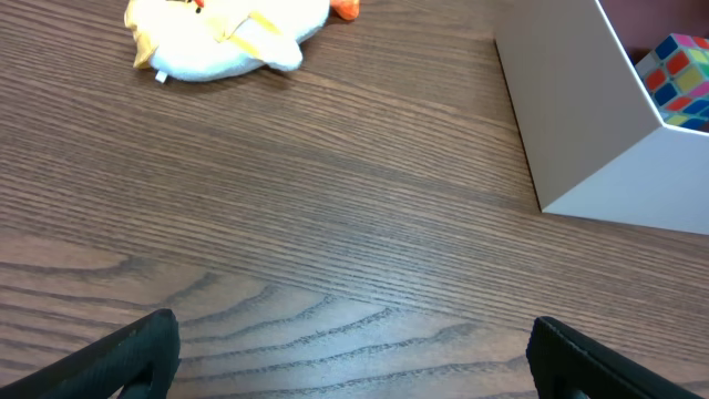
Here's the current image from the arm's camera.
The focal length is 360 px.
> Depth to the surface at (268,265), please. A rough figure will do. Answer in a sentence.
The surface at (268,265) is at a depth of 19 cm.
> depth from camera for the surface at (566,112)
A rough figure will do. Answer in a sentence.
The estimated depth of the surface at (566,112) from the camera is 23 cm.
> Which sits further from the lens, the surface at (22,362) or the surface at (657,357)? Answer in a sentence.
In this photo, of the surface at (657,357) and the surface at (22,362), the more distant one is the surface at (657,357).
